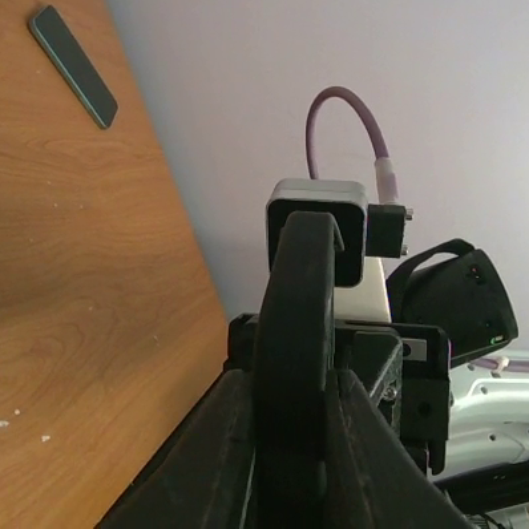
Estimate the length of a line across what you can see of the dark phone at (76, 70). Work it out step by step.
Real size ≈ 14.4 cm
Edge pixels: (38, 13), (110, 121)
Size in the image = √((110 - 38)² + (121 - 13)²) = 130 px
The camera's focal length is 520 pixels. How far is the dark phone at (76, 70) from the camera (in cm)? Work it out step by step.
Distance from the camera = focal length · real size / size in the image = 520 · 14.4 / 130 = 57.6 cm
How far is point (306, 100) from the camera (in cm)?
79.4
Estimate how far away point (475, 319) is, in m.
0.29
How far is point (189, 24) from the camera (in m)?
0.82
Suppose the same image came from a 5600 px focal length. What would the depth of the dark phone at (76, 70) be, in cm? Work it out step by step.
Distance from the camera = focal length · real size / size in the image = 5600 · 14.4 / 130 = 620.3 cm
